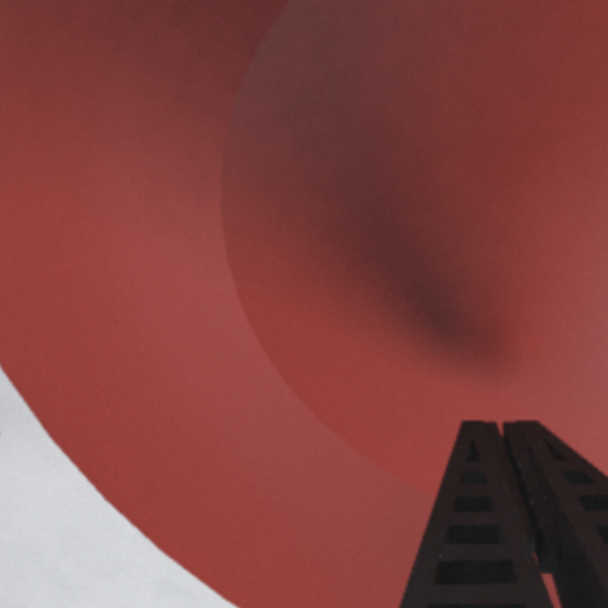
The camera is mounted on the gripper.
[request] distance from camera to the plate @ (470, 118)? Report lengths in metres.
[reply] 0.090
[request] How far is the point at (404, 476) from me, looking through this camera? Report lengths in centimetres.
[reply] 13.8
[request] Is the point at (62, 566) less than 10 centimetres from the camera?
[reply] no
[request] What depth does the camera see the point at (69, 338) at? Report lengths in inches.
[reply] 5.1
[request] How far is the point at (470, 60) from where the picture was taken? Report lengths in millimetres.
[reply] 86
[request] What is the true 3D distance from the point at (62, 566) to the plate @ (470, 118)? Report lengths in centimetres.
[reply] 21.0
